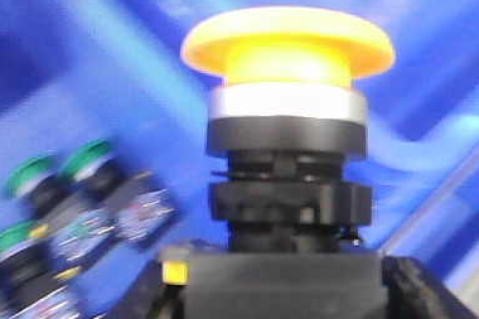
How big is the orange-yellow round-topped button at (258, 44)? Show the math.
Actual size: about 3.3 cm
Opposite edges: (183, 42), (392, 49)
Apparent size = sqrt((392 - 183)^2 + (49 - 42)^2) = 209 px
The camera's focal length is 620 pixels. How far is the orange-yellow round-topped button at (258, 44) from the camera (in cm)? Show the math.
Depth = focal length * actual size / apparent size = 620 * 3.3 / 209 = 9.8 cm
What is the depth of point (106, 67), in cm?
33.4
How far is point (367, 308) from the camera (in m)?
0.086
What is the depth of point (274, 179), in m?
0.094
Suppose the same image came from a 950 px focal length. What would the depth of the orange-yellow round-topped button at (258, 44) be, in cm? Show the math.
Depth = focal length * actual size / apparent size = 950 * 3.3 / 209 = 15.0 cm
